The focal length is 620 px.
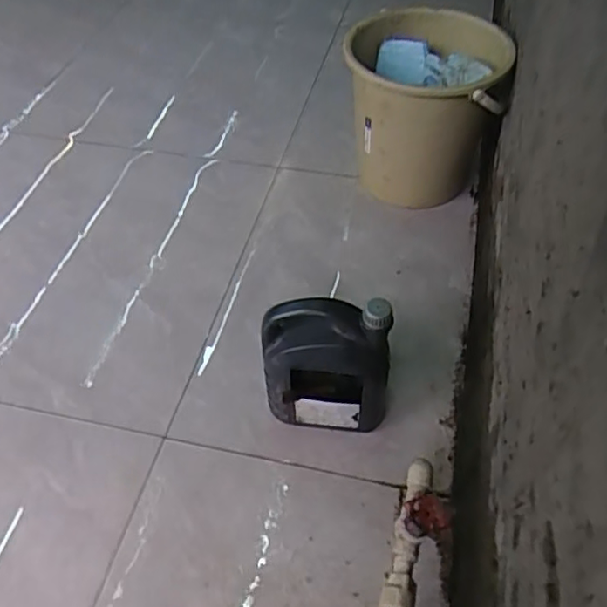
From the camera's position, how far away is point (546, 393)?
23.65 inches

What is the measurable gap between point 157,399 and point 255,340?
0.230 metres

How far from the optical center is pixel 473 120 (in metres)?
1.446

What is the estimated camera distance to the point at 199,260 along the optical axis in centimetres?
145.6

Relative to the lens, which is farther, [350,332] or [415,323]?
[415,323]

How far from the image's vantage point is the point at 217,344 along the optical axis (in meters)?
1.308

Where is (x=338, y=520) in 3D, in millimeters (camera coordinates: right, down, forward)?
(59, 363, 1033)

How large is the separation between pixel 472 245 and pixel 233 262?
57.8cm

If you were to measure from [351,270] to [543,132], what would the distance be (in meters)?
0.625

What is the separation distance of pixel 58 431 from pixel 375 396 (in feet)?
1.944

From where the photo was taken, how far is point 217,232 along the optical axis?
1.528 meters

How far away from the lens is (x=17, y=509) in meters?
1.077

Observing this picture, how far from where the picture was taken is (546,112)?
2.961 ft

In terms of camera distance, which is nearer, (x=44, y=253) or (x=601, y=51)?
(x=601, y=51)

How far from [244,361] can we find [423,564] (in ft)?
1.650

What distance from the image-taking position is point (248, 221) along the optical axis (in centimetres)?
152.0

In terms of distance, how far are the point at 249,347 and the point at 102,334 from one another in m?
0.318

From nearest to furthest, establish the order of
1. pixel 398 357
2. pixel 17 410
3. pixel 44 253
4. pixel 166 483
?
pixel 166 483 < pixel 17 410 < pixel 398 357 < pixel 44 253

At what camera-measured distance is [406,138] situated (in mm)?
1492

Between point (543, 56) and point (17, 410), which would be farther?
point (17, 410)

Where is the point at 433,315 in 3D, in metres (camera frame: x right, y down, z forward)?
(0.288, 0.026, 1.371)

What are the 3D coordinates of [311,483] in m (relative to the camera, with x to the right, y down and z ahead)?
(0.014, 0.314, 1.074)

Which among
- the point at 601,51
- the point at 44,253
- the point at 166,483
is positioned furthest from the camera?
the point at 44,253
